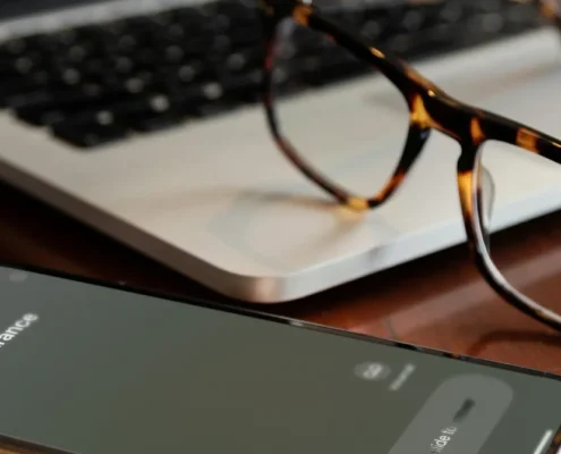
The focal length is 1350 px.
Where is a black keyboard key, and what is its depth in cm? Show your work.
Location: (65, 104)
Endpoints: (15, 111), (133, 95)
Apparent span = √((133 - 15)² + (111 - 95)²) = 119 px
Actual span ≈ 3.6 cm
Depth = focal length × actual span / apparent span = 1350 × 3.6 / 119 = 40.8 cm
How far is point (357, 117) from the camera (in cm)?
41.0
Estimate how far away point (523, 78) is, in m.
0.436
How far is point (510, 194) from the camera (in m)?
0.346
